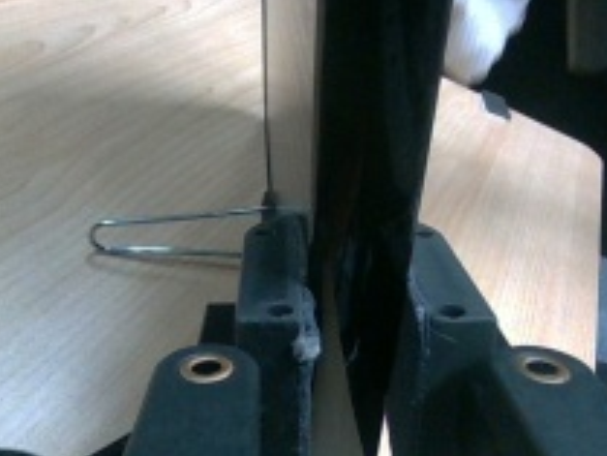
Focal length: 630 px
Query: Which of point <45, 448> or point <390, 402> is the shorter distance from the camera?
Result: point <390, 402>
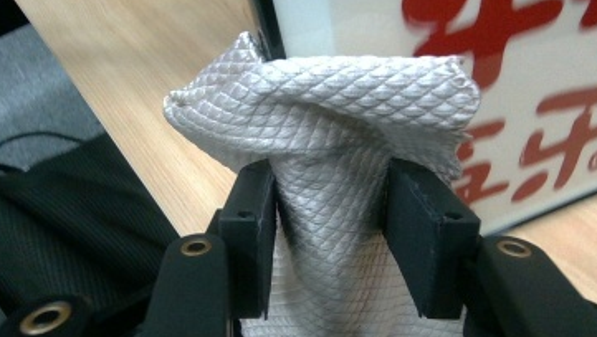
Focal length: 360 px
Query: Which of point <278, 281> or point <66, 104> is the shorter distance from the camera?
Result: point <278, 281>
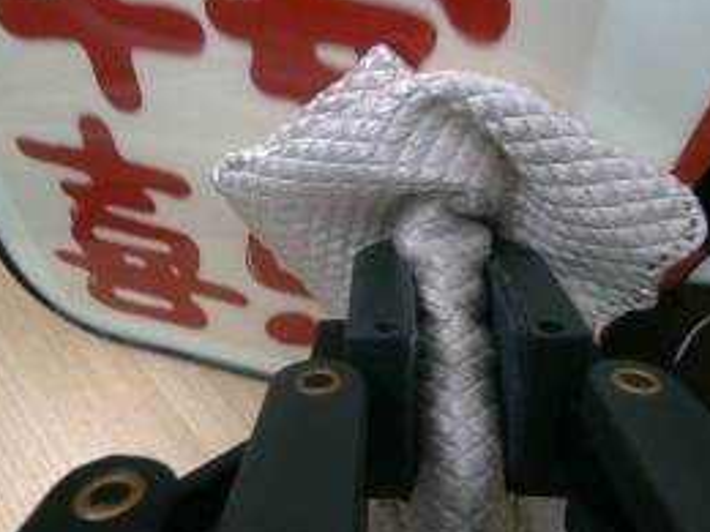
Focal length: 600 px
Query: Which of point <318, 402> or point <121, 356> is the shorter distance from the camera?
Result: point <318, 402>
